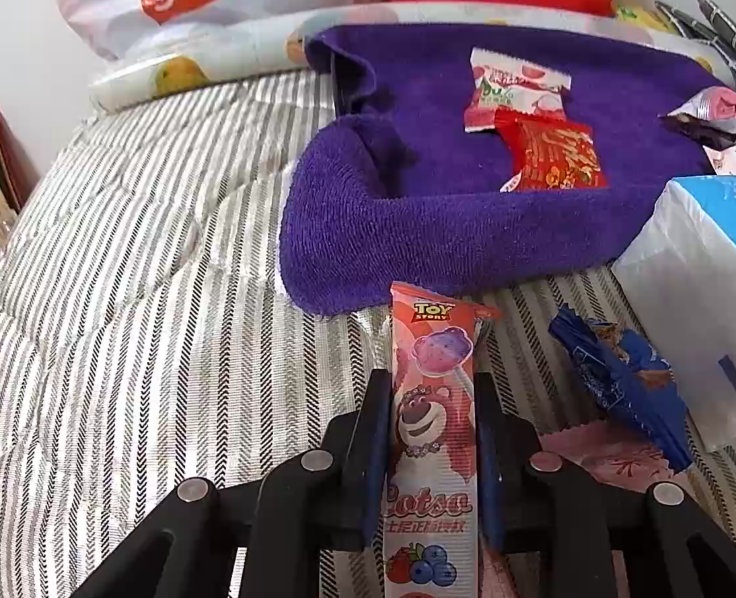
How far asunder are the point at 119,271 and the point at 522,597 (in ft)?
0.669

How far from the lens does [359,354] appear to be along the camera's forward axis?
13.8 cm

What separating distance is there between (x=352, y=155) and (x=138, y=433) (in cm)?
12.8

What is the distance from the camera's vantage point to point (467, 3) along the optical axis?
25.2cm

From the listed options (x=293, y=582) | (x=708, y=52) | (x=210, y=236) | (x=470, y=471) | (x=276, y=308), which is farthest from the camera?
(x=708, y=52)

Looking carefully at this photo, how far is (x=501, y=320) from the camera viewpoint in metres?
0.141

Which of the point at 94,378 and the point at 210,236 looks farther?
the point at 210,236

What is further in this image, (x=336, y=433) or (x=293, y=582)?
(x=336, y=433)

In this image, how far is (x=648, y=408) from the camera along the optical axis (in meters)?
0.078

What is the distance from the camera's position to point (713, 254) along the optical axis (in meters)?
0.092

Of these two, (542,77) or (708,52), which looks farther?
(708,52)

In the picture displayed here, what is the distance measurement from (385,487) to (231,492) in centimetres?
3.7

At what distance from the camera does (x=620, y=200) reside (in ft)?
0.408

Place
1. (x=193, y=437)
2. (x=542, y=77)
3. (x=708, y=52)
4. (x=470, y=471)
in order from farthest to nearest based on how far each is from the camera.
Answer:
(x=708, y=52) → (x=542, y=77) → (x=193, y=437) → (x=470, y=471)

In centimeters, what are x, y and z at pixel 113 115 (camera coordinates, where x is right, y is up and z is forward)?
(-22.2, 14.8, 26.9)

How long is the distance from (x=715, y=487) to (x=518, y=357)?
0.091m

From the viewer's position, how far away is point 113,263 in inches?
6.82

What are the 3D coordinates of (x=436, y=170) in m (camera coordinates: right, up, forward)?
(0.032, 0.062, 0.187)

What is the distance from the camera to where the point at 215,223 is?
0.183m

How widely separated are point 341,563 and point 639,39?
429mm

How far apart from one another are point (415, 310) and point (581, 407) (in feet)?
0.215

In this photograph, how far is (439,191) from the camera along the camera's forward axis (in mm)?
177

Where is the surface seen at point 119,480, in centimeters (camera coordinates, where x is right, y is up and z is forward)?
(-9.0, -6.3, 11.4)
